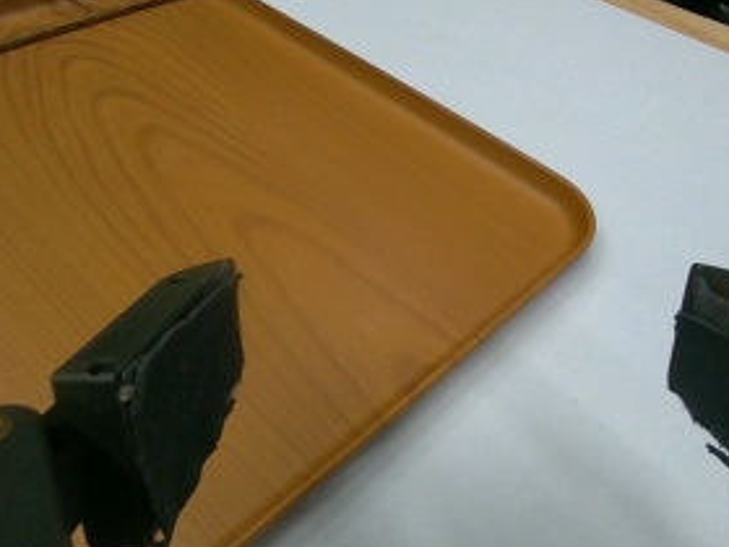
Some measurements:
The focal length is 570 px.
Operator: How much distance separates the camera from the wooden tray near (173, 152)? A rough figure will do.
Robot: The depth is 284 mm.
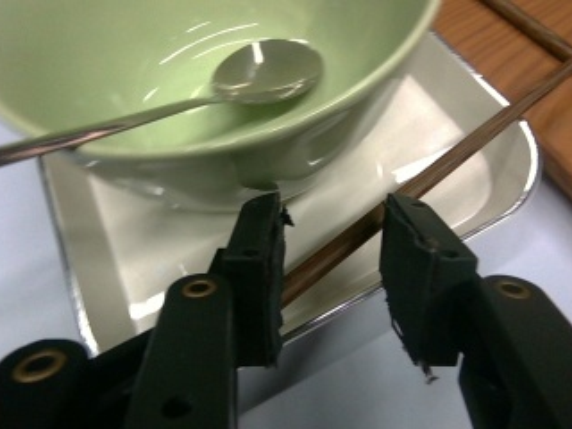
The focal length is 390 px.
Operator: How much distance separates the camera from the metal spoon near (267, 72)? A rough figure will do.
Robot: The depth is 143 mm.
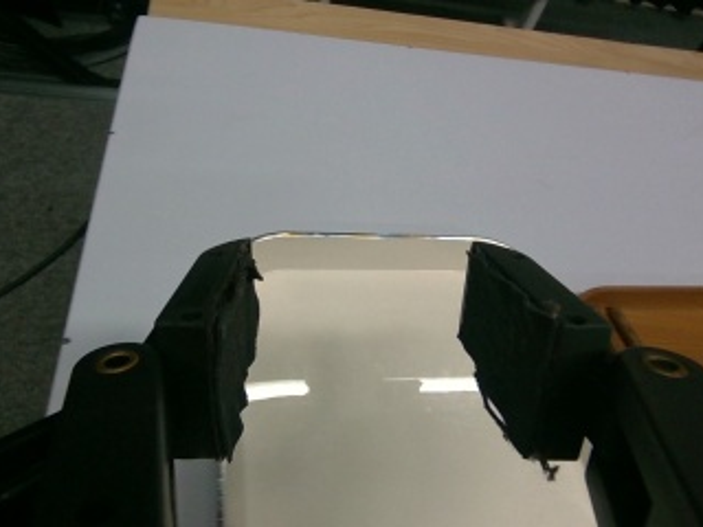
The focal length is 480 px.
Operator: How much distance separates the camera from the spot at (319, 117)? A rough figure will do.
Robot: The depth is 294 mm.
